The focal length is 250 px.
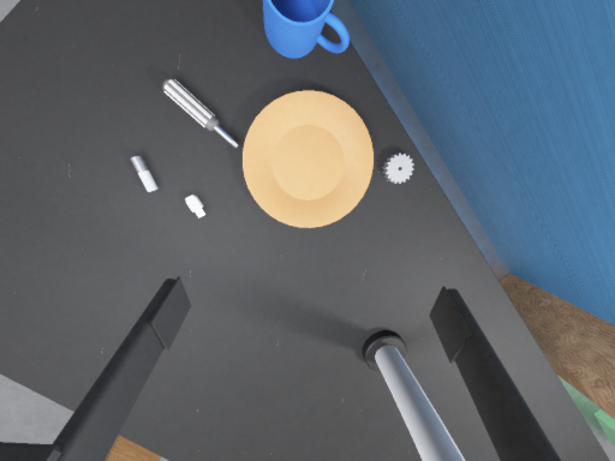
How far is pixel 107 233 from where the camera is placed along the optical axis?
38.2 cm

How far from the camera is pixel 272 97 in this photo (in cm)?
35.8

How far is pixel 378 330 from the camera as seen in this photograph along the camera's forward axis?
51.0cm

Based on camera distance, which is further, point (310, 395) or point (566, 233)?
point (566, 233)

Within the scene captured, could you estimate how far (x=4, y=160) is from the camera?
33.6cm

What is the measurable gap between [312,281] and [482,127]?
0.737 meters

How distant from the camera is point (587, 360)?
883mm

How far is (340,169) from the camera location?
398 millimetres

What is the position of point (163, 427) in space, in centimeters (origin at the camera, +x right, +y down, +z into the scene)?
(-29.4, 40.5, 50.8)

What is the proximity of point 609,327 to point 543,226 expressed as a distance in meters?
0.480

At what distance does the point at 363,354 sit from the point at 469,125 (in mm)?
779

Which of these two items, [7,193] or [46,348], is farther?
[46,348]

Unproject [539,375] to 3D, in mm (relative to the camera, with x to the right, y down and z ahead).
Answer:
(584, 363, 623)

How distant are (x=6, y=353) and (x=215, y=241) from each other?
1.311 feet

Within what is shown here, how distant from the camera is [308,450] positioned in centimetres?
58.7

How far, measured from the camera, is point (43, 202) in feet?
1.172
